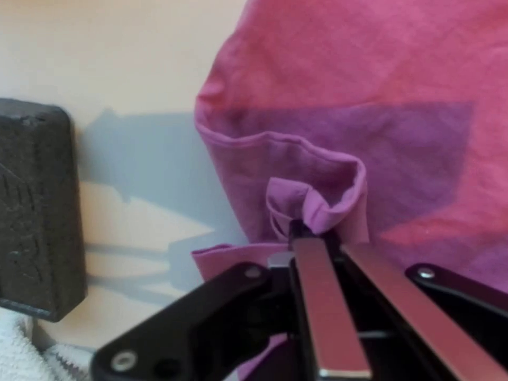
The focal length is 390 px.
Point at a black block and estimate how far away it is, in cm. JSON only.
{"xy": [13, 133], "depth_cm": 18.8}
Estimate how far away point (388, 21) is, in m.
0.150
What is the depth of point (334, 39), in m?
0.158
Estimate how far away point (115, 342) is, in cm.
8.7
